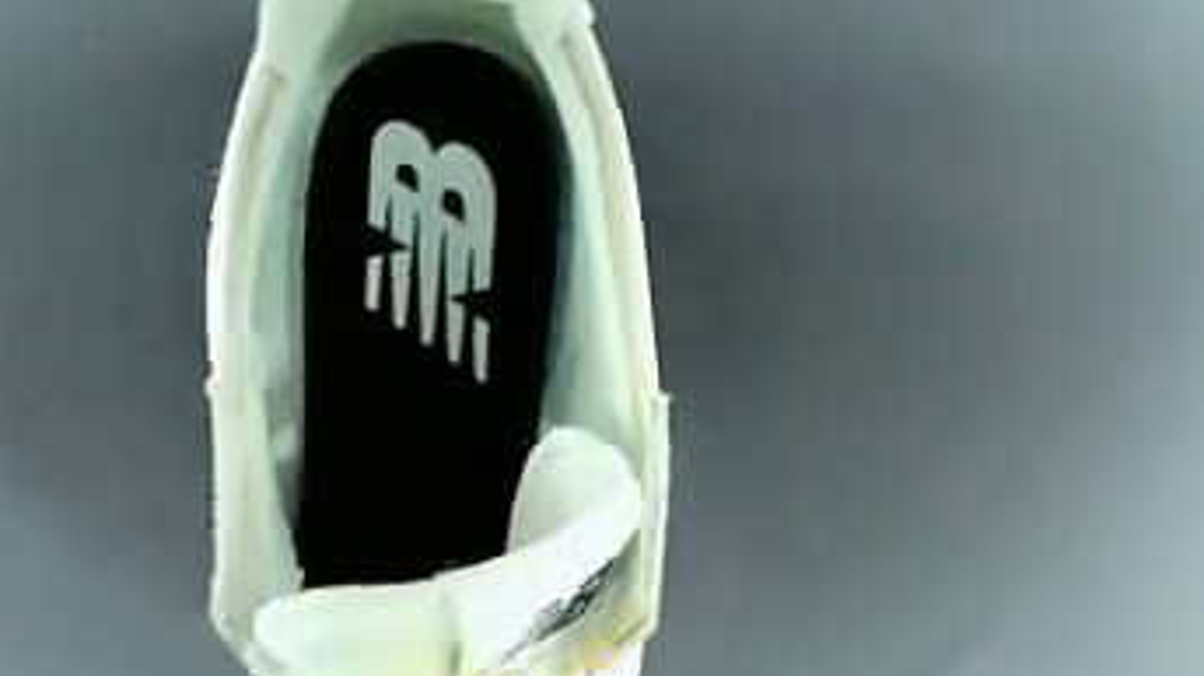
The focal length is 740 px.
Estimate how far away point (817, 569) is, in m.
0.23
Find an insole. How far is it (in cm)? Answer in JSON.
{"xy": [432, 211], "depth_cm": 16.4}
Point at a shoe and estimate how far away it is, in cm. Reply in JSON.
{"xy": [439, 408], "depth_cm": 17.4}
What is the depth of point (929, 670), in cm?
24.3
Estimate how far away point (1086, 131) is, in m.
0.21
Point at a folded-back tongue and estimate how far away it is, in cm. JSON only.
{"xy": [376, 653], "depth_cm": 10.9}
